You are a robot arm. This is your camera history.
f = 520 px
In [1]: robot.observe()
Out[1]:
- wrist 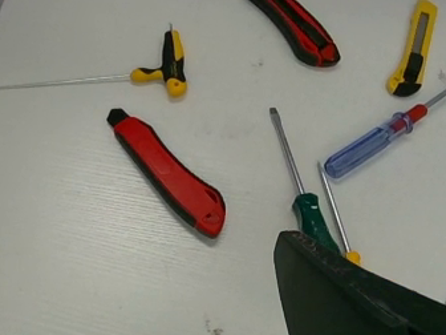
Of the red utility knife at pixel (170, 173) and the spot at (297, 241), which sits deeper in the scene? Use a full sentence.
Of the red utility knife at pixel (170, 173) and the spot at (297, 241), the camera is farther from the red utility knife at pixel (170, 173).
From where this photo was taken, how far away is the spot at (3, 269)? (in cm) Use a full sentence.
The spot at (3, 269) has a depth from the camera of 43.4 centimetres.
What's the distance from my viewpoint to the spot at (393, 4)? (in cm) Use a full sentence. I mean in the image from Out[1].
The distance between the lens and the spot at (393, 4) is 60.2 centimetres.
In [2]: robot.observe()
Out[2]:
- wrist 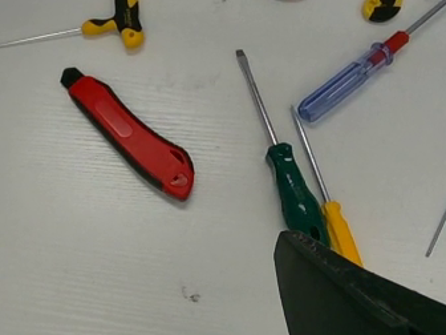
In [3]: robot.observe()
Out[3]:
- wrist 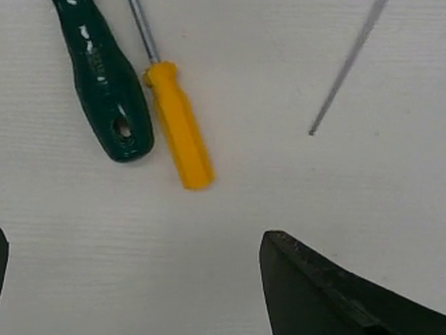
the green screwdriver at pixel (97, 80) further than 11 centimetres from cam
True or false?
true
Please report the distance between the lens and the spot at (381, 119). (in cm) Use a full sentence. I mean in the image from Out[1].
As far as I can tell, the spot at (381, 119) is 54.2 centimetres from the camera.
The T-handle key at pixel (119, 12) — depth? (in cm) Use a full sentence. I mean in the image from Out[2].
The distance from the camera to the T-handle key at pixel (119, 12) is 46.6 centimetres.
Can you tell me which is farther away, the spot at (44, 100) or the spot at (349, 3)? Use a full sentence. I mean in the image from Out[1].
Given the spot at (44, 100) and the spot at (349, 3), the farther one from the lens is the spot at (349, 3).
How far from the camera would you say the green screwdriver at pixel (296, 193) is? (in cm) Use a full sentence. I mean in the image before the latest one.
The z-distance from the camera to the green screwdriver at pixel (296, 193) is 43.1 centimetres.
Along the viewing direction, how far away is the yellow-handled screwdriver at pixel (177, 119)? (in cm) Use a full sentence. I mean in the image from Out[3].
The estimated depth of the yellow-handled screwdriver at pixel (177, 119) from the camera is 26.2 centimetres.
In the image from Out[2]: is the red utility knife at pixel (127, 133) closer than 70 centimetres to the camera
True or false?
true
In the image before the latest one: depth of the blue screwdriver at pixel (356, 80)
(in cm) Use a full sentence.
The photo places the blue screwdriver at pixel (356, 80) at a depth of 47.4 centimetres.
